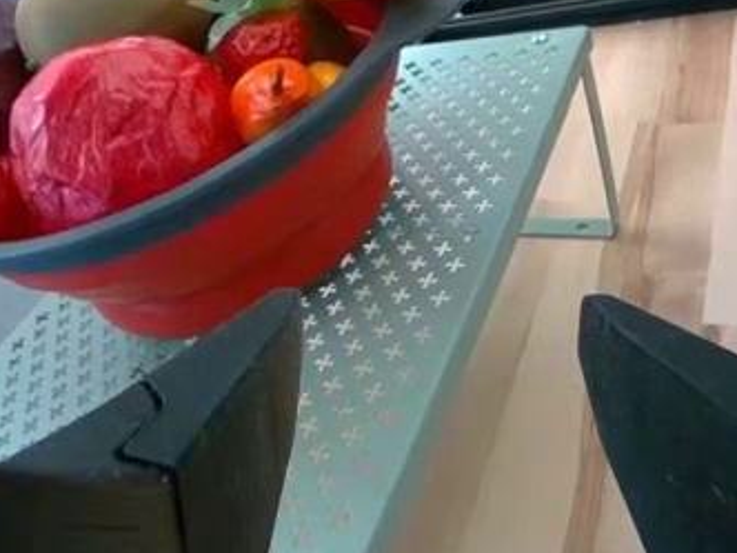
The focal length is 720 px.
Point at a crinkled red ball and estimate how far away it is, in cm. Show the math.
Position in the image: (114, 134)
Endpoints: (10, 163), (225, 81)
Apparent size = √((225 - 10)² + (163 - 81)²) = 230 px
Actual size ≈ 7.1 cm
Distance = focal length × actual size / apparent size = 720 × 7.1 / 230 = 22.2 cm
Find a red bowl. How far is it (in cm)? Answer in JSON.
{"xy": [243, 234], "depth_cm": 22.7}
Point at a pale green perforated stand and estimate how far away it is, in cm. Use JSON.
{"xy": [425, 254], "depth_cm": 26.6}
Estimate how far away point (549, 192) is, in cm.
48.0
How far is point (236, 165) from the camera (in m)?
0.201
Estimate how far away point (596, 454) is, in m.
0.326
